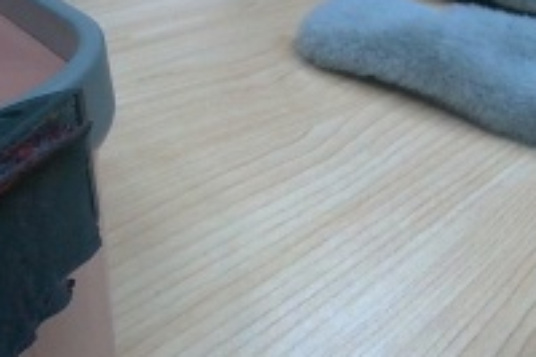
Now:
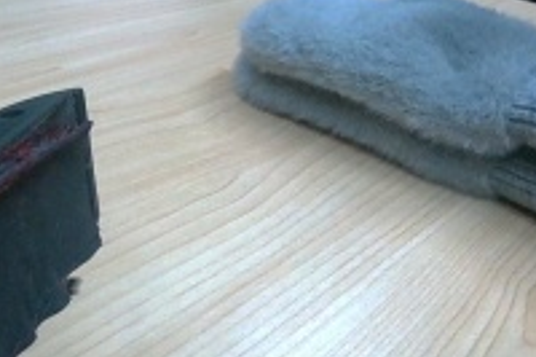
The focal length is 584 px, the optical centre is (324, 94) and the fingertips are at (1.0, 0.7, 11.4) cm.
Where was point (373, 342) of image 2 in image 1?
[455, 273]
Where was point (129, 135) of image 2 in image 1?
[203, 95]
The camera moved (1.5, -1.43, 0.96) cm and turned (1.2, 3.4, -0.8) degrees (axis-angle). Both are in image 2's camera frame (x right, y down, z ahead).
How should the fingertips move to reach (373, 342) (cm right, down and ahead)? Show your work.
In image 1: (455, 273)
Lens distortion: small
Without the rotation = (455, 273) rotated by (-1.2, -3.4, 0.8) degrees = (417, 286)
Disparity in y = 286 - 342 = -56 px
Pixels from centre = 286 - 94 = 192 px
Depth = (focal length * move down - pixels from centre * move ahead) / disparity = (584 * (-1.43) - 192 * 0.96) / (-56) = (-835.12 - 184.32) / (-56) = -1019.44 / (-56) = 18.2 cm
Right of the camera = (x - centre x) * depth / focal length = (373 - 324) * 18.2 / 584 = 1.5 cm
Down from the camera = (y - centre y) * depth / focal length = (342 - 94) * 18.2 / 584 = 7.7 cm
From the fingertips = (right, down, depth) - fingertips = (1.5, 7.7, 18.2) - (1.0, 0.7, 11.4) = (0.5, 7.0, 6.8) cm
Between the fingers? no
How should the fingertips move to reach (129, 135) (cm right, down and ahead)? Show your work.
In image 1: (203, 95)
Lens distortion: small
Without the rotation = (203, 95) rotated by (-1.2, -3.4, 0.8) degrees = (166, 105)
Disparity in x = 166 - 129 = 37 px
Pixels from centre = 166 - 324 = -158 px
Depth = (focal length * move right - pixels from centre * move ahead) / disparity = (584 * 1.5 - (-158) * 0.96) / 37 = (876 - (-151.68)) / 37 = 1027.68 / 37 = 27.8 cm
Right of the camera = (x - centre x) * depth / focal length = (129 - 324) * 27.8 / 584 = -9.3 cm
Down from the camera = (y - centre y) * depth / focal length = (135 - 94) * 27.8 / 584 = 2.0 cm
From the fingertips = (right, down, depth) - fingertips = (-9.3, 2.0, 27.8) - (1.0, 0.7, 11.4) = (-10.3, 1.3, 16.4) cm
Between the fingers? no
